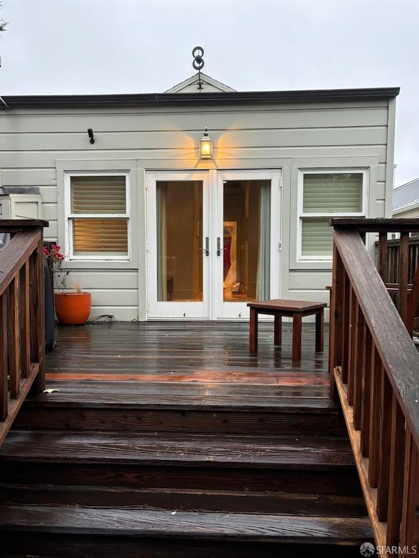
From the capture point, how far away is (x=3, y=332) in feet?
5.86

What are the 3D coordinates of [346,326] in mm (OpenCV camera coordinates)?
(717, 246, 2020)

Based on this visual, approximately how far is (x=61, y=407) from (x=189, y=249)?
311 centimetres

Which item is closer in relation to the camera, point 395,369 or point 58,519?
point 395,369

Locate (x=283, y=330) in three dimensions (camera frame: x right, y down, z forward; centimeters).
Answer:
(84, 58, 439)

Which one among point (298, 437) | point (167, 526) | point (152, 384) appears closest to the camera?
point (167, 526)

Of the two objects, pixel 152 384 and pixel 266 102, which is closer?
pixel 152 384

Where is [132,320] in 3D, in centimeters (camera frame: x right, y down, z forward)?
(-98, 53, 493)

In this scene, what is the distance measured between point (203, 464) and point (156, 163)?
3.88 m

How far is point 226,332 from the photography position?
13.6ft

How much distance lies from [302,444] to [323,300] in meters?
3.12

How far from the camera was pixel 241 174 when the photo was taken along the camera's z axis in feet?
15.8

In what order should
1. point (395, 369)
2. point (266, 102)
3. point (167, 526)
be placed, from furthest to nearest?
point (266, 102), point (167, 526), point (395, 369)

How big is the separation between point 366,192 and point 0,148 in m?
4.59

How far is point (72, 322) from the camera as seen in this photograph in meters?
4.65

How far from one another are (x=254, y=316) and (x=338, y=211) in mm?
2339

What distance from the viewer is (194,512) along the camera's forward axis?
1.65m

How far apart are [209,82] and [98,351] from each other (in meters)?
6.14

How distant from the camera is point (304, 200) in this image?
4.86m

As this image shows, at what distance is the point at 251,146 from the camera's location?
188 inches

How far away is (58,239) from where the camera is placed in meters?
4.96

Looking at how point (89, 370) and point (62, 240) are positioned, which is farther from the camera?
point (62, 240)

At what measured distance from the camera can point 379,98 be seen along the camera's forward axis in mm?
4598
